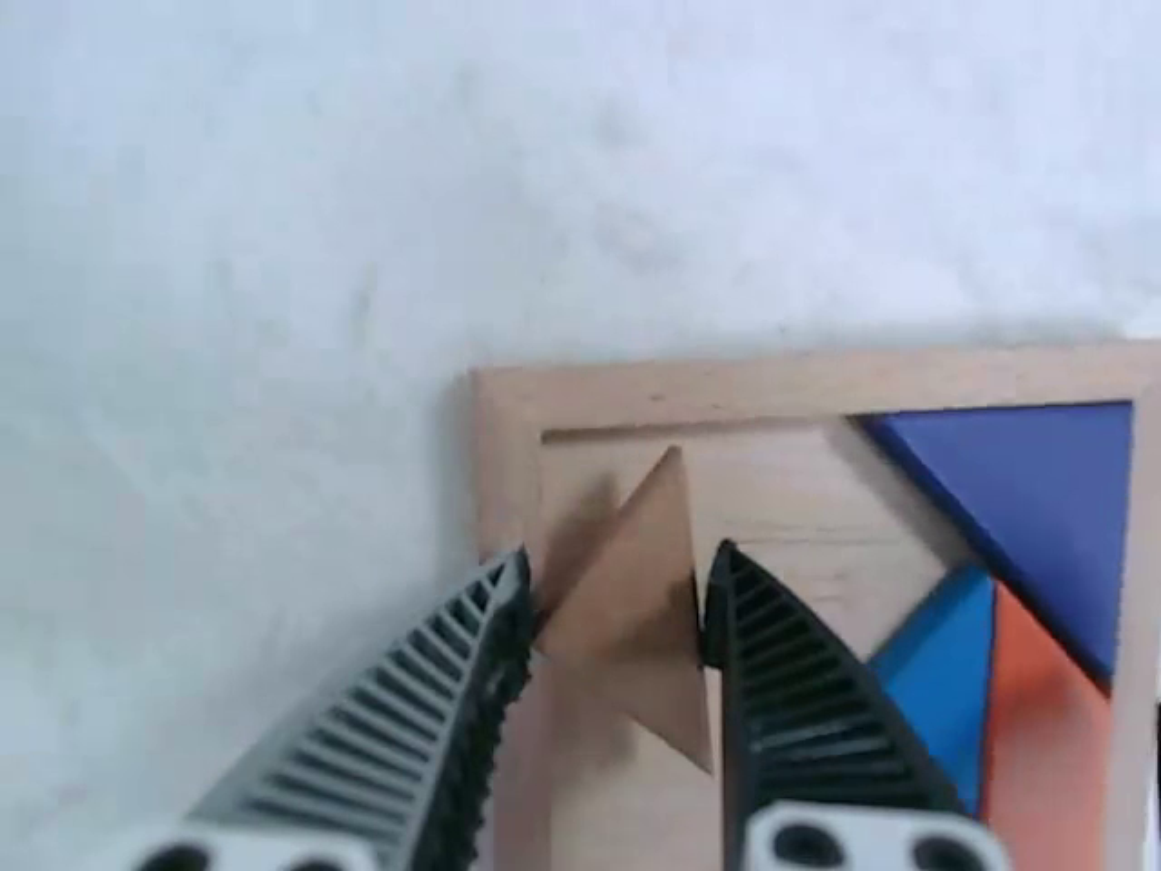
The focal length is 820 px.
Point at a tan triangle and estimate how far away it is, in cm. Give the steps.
Location: (623, 630)
Edge pixels: (548, 621), (694, 609)
Apparent size = sqrt((694 - 548)^2 + (621 - 609)^2) = 146 px
Actual size: about 2.1 cm
Depth = focal length * actual size / apparent size = 820 * 2.1 / 146 = 11.8 cm
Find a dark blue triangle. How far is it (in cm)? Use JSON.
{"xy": [1029, 479], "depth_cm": 13.5}
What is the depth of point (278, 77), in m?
0.120
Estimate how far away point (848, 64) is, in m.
0.134
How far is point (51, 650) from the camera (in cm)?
11.9
